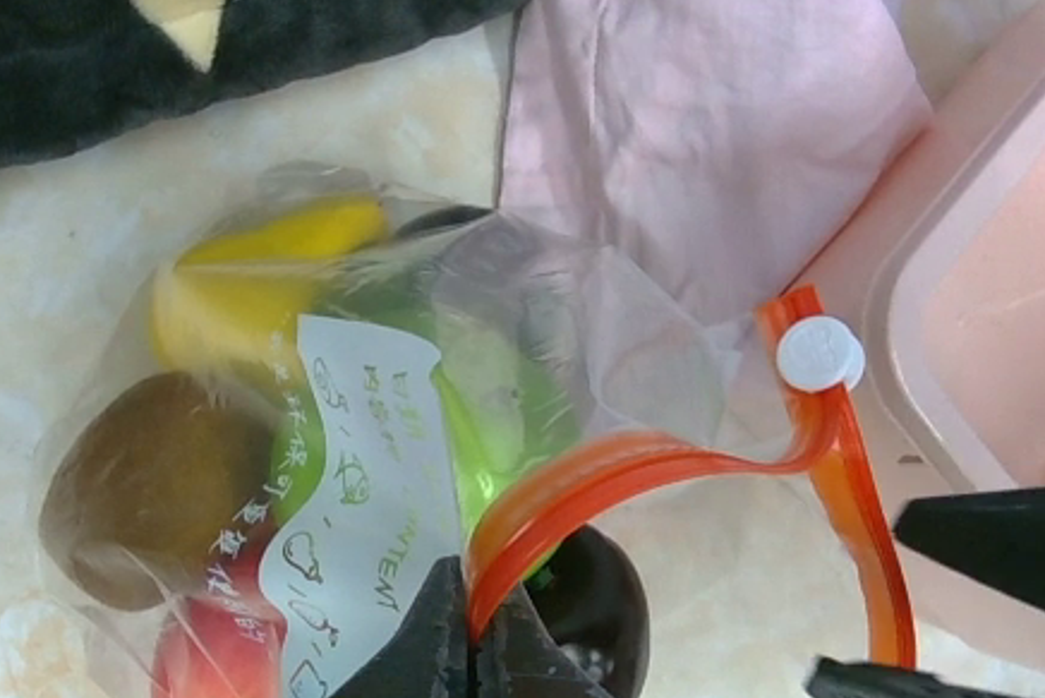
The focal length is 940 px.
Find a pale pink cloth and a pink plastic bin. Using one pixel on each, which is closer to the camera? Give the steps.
Pale pink cloth: pixel (717, 94), depth ≈ 33.2 cm
Pink plastic bin: pixel (1027, 279), depth ≈ 44.9 cm
Compare the depths: 33.2 < 44.9
Closer to the camera: pale pink cloth
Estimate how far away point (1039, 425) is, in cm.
45.2
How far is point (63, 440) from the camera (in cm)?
32.9
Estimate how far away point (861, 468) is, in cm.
18.8
